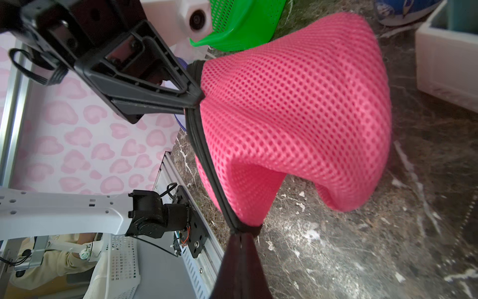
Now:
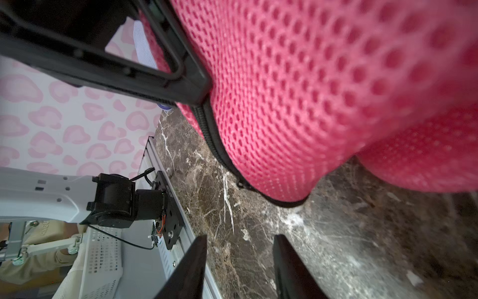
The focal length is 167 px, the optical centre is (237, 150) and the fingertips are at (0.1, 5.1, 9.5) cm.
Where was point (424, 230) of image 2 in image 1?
[405, 245]
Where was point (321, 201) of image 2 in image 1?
[333, 221]
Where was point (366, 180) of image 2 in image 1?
[366, 207]
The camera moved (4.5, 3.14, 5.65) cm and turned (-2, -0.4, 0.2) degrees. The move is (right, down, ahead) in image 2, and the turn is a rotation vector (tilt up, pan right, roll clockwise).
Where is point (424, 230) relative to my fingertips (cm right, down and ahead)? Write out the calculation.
Match in image 1: (405, 245)
Lens distortion: small, but non-square pixels can throw off triangulation
Depth ≈ 10.8 cm
Right of the camera ≈ 12.1 cm
Down from the camera ≈ 4.9 cm
From the fingertips = (right, down, depth) − fingertips = (12.1, 4.9, 10.8) − (0.1, 5.1, 9.5) = (12.0, -0.2, 1.3) cm
Between the fingers? no
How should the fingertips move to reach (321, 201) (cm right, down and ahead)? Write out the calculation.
Match in image 1: (333, 221)
Lens distortion: small, but non-square pixels can throw off triangulation
Depth ≈ 15.6 cm
Right of the camera ≈ 7.9 cm
Down from the camera ≈ 4.5 cm
From the fingertips = (right, down, depth) − fingertips = (7.9, 4.5, 15.6) − (0.1, 5.1, 9.5) = (7.8, -0.6, 6.1) cm
Between the fingers? no
